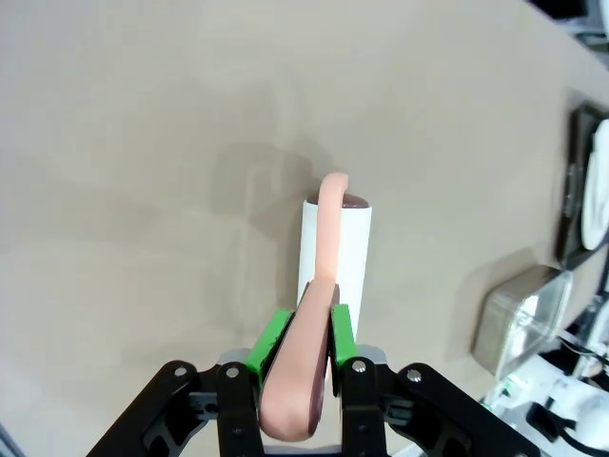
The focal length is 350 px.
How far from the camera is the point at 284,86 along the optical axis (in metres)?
0.204

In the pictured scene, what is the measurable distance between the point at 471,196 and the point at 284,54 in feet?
0.741

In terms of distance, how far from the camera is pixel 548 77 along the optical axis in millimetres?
336

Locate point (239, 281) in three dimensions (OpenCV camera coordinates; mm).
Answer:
(-43, 32, 229)

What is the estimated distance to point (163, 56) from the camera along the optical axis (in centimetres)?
16.6

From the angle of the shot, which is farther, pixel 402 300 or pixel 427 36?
pixel 402 300

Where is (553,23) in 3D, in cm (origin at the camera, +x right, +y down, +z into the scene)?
(34.3, -28.9, 31.9)

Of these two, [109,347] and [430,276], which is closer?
[109,347]

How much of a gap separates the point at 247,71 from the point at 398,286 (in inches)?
8.51

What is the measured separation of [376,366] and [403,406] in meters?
0.018

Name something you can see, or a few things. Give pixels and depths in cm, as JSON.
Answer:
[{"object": "white drum", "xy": [354, 255], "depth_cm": 20.6}]

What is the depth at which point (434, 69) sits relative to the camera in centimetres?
25.1

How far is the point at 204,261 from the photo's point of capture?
21.4 centimetres

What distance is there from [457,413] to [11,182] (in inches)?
9.18

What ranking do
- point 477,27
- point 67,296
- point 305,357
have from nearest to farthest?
point 305,357 < point 67,296 < point 477,27

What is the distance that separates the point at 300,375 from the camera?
10.9cm

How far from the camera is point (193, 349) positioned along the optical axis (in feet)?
0.749

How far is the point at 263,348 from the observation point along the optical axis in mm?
118
